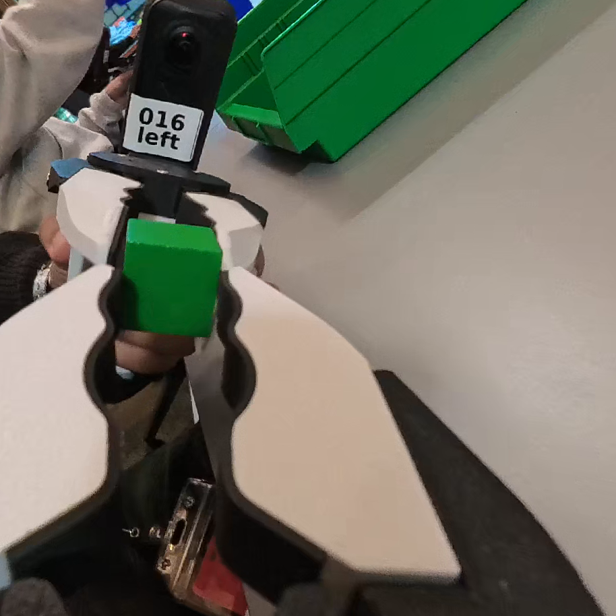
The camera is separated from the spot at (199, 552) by 31 cm.
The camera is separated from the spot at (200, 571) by 30 cm.
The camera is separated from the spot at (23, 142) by 74 cm.
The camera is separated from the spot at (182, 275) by 14 cm.
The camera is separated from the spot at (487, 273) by 26 cm.
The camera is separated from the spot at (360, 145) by 43 cm.
